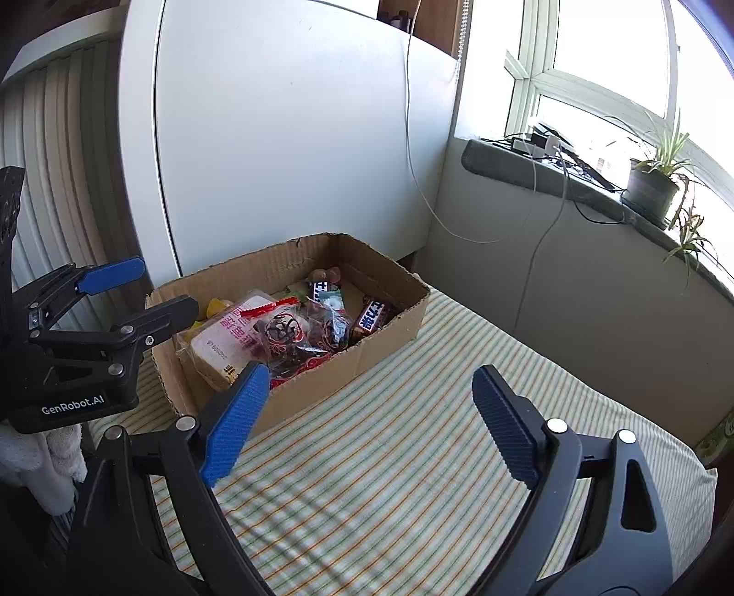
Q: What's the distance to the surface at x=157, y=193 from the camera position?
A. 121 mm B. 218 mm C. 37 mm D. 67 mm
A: B
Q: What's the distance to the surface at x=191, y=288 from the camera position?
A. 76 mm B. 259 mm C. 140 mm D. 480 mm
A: B
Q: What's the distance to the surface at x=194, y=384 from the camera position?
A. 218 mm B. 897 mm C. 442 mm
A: A
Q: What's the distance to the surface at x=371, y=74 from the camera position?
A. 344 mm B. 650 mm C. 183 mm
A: A
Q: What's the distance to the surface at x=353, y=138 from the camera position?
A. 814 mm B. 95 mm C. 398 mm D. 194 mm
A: C
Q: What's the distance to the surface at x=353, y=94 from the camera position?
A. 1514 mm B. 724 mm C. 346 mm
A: C
